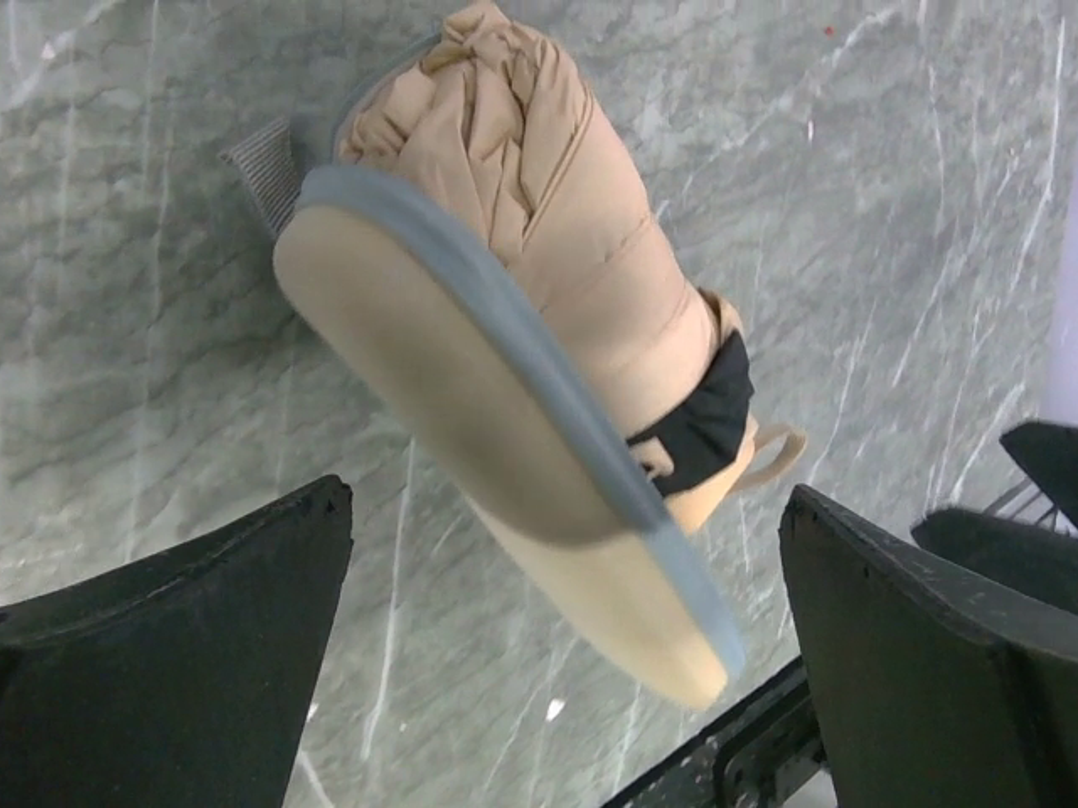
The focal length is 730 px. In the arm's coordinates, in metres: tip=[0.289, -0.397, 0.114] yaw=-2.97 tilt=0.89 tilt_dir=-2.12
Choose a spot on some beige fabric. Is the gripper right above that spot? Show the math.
Beige fabric: at (480, 125)
Spot straight below the gripper: (564, 492)
Offset right in the image ≈ 0.008 m, ignoring height (the point only appears left of the landing spot because of the viewpoint)
Offset up in the image ≈ 0.075 m
Image right, in the arm's axes = (cos(yaw), sin(yaw)) = (cos(-2.97), sin(-2.97)) = (-0.985, -0.171)
Image up, in the arm's axes = (-sin(yaw), cos(yaw)) = (0.171, -0.985)
Move = offset right × image right + offset up × image up = 0.008 × (-0.985, -0.171) + 0.075 × (0.171, -0.985) = (0.005, -0.075) m
New position = tip + move = (0.289, -0.397) + (0.005, -0.075) = (0.294, -0.472) m
Length of the move = √(0.005² + (-0.075)²) = 0.075 m
Lined up (within 0.02 m)? 0.075 ≥ 0.02, so no
